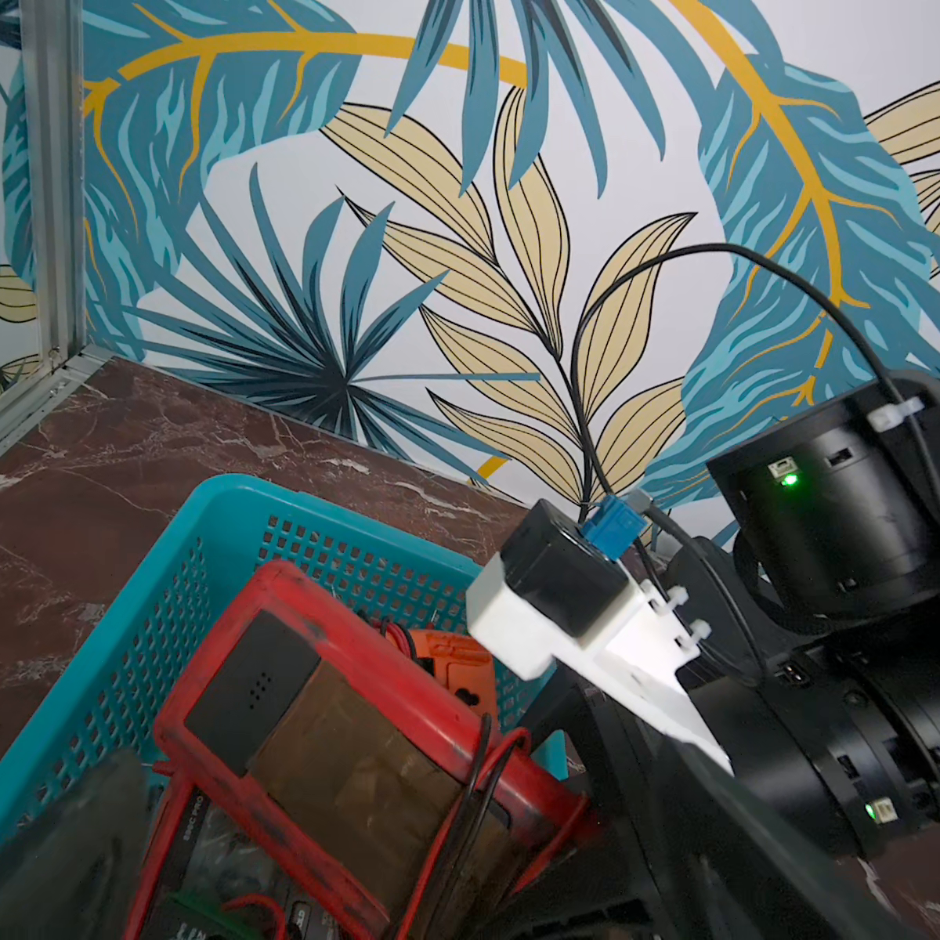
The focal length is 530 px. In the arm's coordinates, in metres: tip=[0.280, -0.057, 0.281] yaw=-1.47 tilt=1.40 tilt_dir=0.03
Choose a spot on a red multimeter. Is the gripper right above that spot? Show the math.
Red multimeter: pixel (367, 733)
Going straight down, the gripper lands: below the picture
Error right in the picture ≈ 0.028 m
Error up in the picture ≈ 0.059 m
Picture right, in the arm's axes = (cos(yaw), sin(yaw)) = (cos(-1.47), sin(-1.47)) = (0.101, -0.995)
Picture up, in the arm's axes = (-sin(yaw), cos(yaw)) = (0.995, 0.101)
Move = error right · picture right + error up · picture up = 0.028 · (0.101, -0.995) + 0.059 · (0.995, 0.101) = (0.062, -0.022) m
Goal = tip + move = (0.280, -0.057) + (0.062, -0.022) = (0.342, -0.079) m
Distance to move = √(0.062² + (-0.022)²) = 0.066 m
Lined up (within 0.02 m)? 0.066 ≥ 0.02, so no
